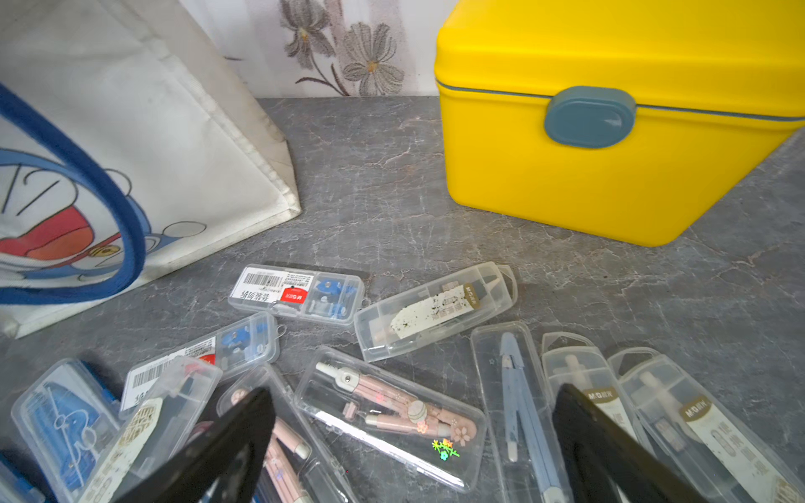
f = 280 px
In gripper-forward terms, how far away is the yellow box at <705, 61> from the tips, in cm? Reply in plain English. In the pointing direction, the distance still to close between the jaws and the yellow box at <705, 61> is 9.8 cm.
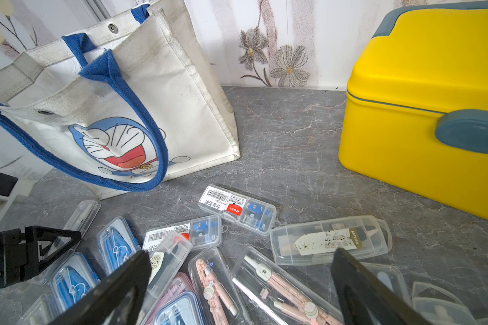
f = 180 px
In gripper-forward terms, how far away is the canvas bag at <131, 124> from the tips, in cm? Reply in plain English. In the pointing direction, the distance still to close between the jaws and the canvas bag at <131, 124> is 16.5 cm.
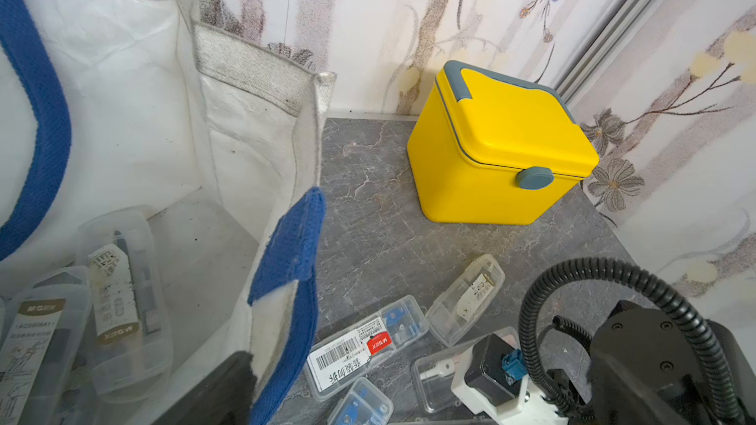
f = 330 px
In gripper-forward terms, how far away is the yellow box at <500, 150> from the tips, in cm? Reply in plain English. In the pointing direction, the distance still to close between the jaws and the yellow box at <500, 150> is 27.4 cm.
